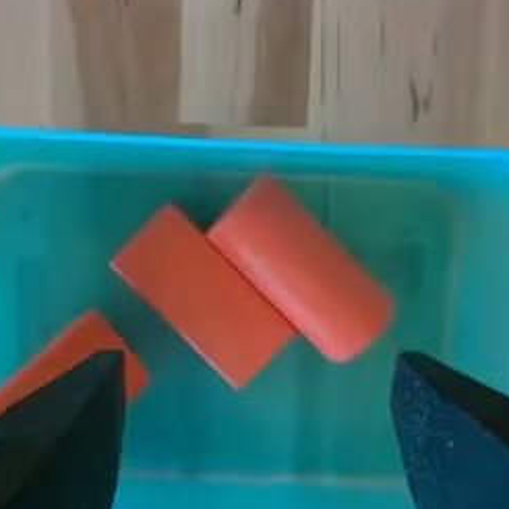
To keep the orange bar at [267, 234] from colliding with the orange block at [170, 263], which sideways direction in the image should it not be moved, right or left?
left
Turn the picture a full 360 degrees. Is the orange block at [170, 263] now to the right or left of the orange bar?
left
